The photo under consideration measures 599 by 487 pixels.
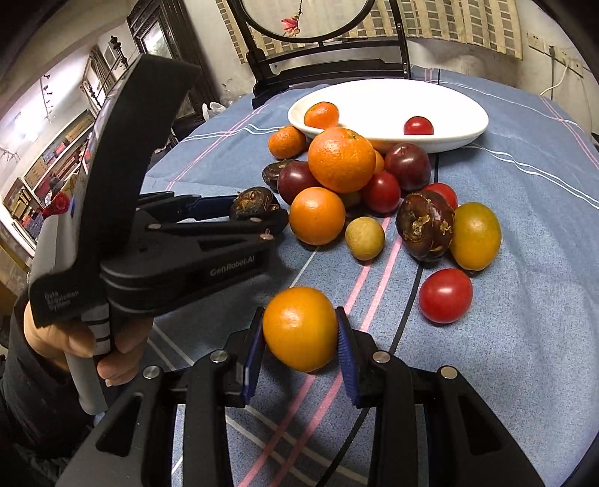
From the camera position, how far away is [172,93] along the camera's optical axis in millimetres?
58

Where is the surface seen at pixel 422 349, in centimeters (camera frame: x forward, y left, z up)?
(10.2, -6.4, -5.0)

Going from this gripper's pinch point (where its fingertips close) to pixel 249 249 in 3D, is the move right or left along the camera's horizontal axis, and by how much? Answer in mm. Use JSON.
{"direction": "left", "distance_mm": 25}

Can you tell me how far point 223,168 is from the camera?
0.935 ft

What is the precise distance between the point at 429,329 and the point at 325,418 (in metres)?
0.07

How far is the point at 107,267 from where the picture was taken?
0.06m

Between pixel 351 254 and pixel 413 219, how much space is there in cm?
4.8

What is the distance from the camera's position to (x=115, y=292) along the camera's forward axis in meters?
0.06

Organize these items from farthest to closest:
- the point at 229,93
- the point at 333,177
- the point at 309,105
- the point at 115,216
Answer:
the point at 229,93 > the point at 309,105 > the point at 333,177 > the point at 115,216

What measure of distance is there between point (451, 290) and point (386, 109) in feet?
0.94

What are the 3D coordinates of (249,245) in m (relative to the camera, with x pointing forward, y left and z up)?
(0.106, 0.024, 0.004)

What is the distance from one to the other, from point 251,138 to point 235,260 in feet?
0.96

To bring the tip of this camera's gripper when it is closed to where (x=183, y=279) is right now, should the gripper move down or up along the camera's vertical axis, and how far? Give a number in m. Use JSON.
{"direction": "up", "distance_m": 0.027}

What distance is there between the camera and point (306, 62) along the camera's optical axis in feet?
3.05

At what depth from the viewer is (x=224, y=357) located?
0.07m

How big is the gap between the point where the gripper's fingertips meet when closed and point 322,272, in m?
0.04

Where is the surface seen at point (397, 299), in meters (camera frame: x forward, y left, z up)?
(0.125, -0.056, -0.026)

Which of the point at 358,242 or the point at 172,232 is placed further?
the point at 358,242

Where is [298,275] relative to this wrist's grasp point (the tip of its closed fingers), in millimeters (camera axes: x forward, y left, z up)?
(24, 2, 23)

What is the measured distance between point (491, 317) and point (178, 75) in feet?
0.61

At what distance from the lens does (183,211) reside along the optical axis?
160 millimetres

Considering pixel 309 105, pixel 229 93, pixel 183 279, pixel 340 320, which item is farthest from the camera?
pixel 229 93

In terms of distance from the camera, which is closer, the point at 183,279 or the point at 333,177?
the point at 183,279

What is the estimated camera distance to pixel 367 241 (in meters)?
0.13

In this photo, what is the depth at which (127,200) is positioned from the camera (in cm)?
6.4

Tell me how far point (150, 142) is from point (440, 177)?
209mm

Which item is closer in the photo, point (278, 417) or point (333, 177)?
point (278, 417)
